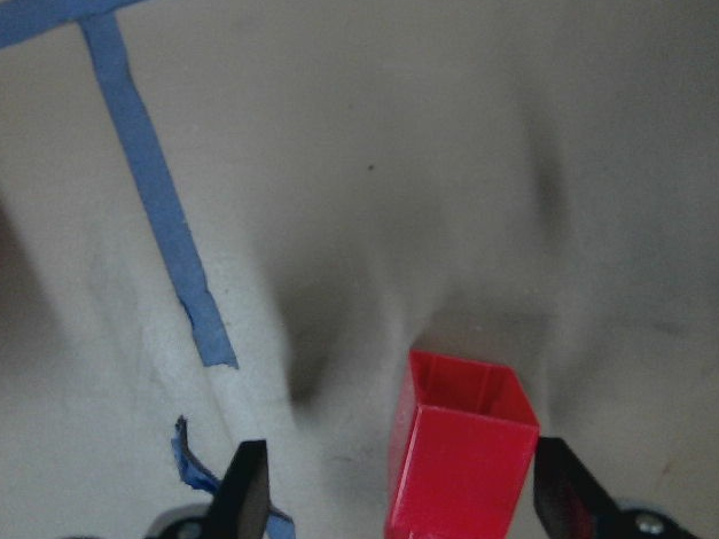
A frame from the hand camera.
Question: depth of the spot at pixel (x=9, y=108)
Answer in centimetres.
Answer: It's 13.9 cm away.

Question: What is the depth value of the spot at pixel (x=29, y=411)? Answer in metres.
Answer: Roughly 0.167 m.

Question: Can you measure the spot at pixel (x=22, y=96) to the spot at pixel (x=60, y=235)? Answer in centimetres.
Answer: Approximately 3.7 cm.

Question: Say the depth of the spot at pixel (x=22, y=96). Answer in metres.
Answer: Around 0.138 m.

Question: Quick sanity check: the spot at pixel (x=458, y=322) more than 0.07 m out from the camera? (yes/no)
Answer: yes

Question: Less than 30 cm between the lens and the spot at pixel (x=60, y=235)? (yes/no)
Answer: yes

